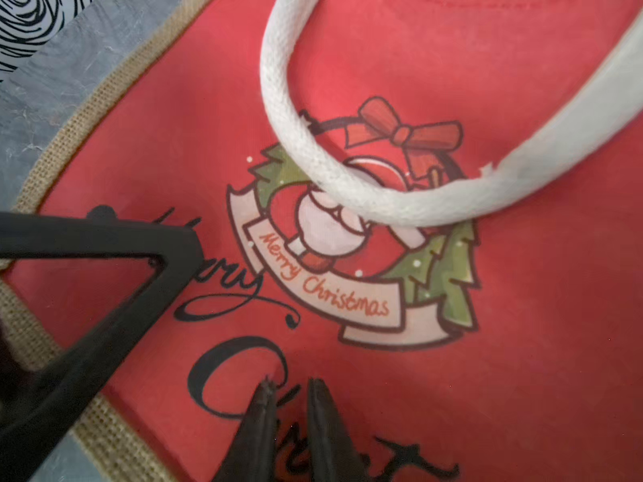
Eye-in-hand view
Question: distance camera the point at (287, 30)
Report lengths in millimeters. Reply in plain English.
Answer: 127 millimetres.

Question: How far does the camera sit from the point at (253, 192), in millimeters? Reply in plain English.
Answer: It's roughly 119 millimetres from the lens.

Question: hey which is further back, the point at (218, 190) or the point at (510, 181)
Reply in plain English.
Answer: The point at (218, 190) is more distant.

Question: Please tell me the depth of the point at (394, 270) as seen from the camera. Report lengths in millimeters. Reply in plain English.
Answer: Somewhere near 100 millimetres.

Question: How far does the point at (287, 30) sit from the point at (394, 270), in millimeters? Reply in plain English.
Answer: ~115 millimetres

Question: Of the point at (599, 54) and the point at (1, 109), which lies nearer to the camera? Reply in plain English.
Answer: The point at (599, 54) is nearer the lens.

